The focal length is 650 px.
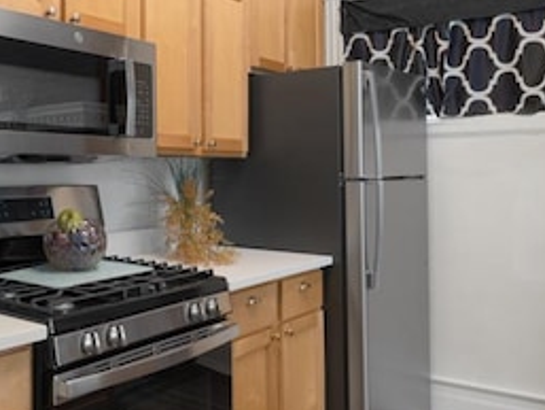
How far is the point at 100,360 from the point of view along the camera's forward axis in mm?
1634

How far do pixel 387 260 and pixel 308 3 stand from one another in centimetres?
146

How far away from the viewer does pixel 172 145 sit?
8.48ft

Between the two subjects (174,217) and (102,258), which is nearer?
(102,258)

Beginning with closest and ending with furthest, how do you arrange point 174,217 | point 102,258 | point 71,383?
point 71,383
point 102,258
point 174,217

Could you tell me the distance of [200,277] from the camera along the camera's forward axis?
214cm

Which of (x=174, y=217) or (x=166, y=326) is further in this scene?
(x=174, y=217)

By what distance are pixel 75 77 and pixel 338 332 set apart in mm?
1615

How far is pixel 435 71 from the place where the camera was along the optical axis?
142 inches

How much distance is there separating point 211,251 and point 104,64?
0.93m

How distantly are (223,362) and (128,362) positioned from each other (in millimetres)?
509

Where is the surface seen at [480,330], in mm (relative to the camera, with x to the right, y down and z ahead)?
(985, 625, 3519)

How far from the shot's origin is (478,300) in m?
3.52

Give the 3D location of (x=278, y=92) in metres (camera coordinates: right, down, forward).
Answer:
(0.01, -0.51, 3.04)

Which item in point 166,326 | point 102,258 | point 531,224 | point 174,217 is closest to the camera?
point 166,326

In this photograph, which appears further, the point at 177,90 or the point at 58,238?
the point at 177,90

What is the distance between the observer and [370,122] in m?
2.92

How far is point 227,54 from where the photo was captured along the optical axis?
9.57 ft

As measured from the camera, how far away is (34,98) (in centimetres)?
187

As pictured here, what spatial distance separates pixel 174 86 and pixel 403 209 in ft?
4.14

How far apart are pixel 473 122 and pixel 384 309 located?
43.1 inches

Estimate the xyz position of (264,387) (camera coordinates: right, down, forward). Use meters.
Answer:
(-0.05, 0.70, 2.52)

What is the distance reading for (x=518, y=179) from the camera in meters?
3.43
